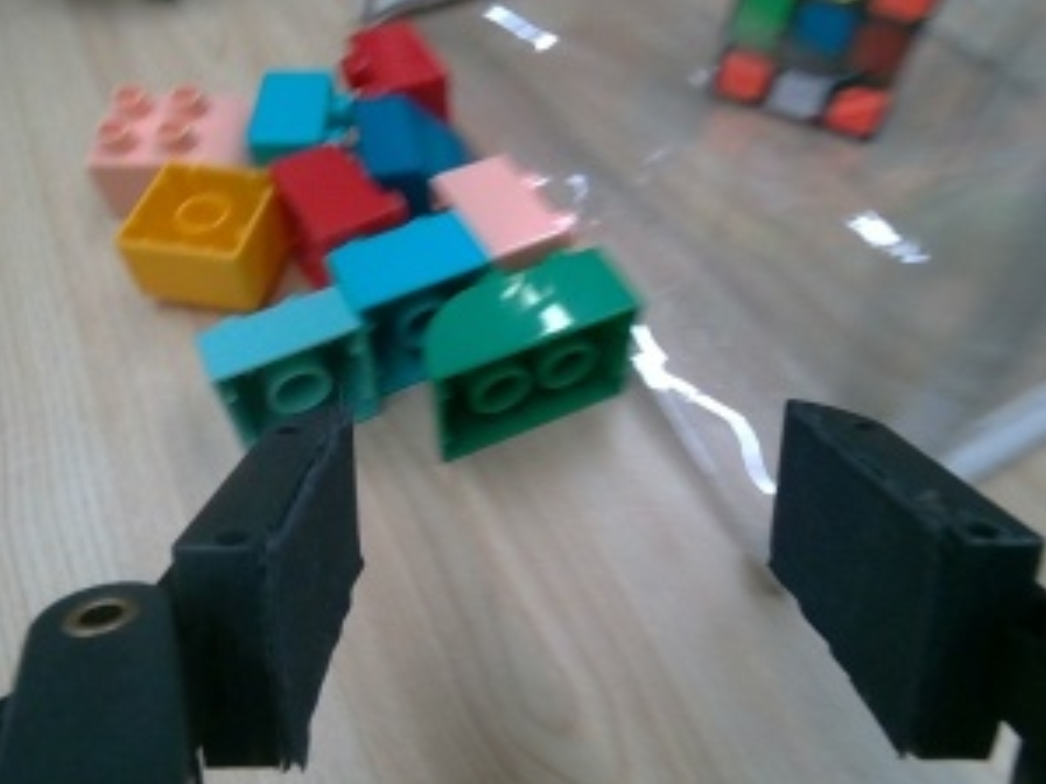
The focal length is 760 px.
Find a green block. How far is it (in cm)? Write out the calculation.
Location: (533, 351)
Endpoints: (432, 384), (637, 302)
Size in the image = √((637 − 432)² + (384 − 302)²) = 221 px
True size ≈ 4.6 cm
Distance = focal length × true size / size in the image = 760 × 4.6 / 221 = 15.8 cm
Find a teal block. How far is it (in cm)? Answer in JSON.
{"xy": [292, 376], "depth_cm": 15.8}
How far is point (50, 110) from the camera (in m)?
0.25
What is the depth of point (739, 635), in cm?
15.2
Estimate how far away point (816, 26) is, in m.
0.22
